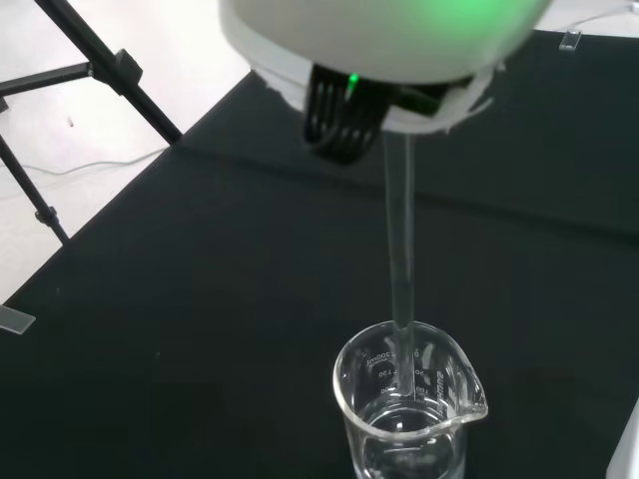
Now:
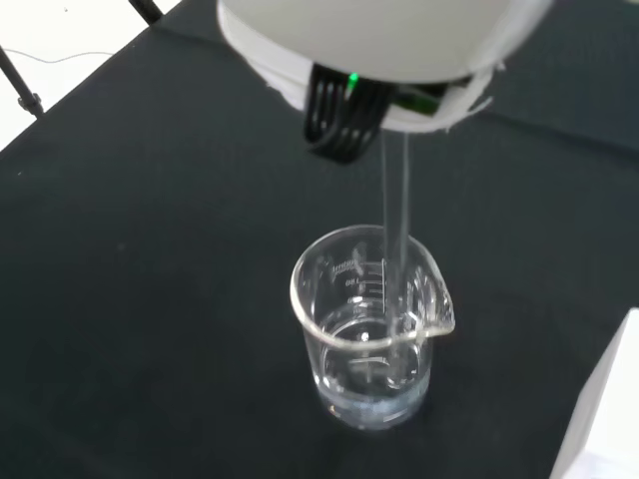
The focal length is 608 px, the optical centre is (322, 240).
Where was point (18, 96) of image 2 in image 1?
[35, 210]
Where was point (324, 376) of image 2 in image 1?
[365, 468]
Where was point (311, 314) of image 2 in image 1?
[351, 405]
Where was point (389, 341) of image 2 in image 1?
[428, 430]
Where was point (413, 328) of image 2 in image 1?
[446, 415]
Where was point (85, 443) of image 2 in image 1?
out of view
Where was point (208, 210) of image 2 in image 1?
[238, 310]
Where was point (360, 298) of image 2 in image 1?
[394, 388]
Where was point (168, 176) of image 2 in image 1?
[198, 280]
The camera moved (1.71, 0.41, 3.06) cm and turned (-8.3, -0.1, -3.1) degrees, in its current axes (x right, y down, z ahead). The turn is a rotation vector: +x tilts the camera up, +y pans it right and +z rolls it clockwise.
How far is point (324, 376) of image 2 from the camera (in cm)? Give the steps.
In image 1: (365, 468)
Lens distortion: small
With the camera's turn undone = (365, 468) rotated by (8.3, 0.1, 3.1) degrees = (355, 374)
Disparity in x = 355 - 324 = 31 px
Pixels from centre = 355 - 322 = 33 px
Depth = (focal length × move right - pixels from centre × move ahead) / disparity = (608 × 1.71 - 33 × 3.06) / 31 = (1039.68 - 100.98) / 31 = 938.7 / 31 = 30.3 cm
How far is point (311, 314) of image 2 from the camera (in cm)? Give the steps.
In image 1: (351, 405)
Lens distortion: small
With the camera's turn undone = (351, 405) rotated by (8.3, 0.1, 3.1) degrees = (345, 315)
Disparity in x = 345 - 311 = 34 px
Pixels from centre = 345 - 322 = 23 px
Depth = (focal length × move right - pixels from centre × move ahead) / disparity = (608 × 1.71 - 23 × 3.06) / 34 = (1039.68 - 70.38) / 34 = 969.3 / 34 = 28.5 cm
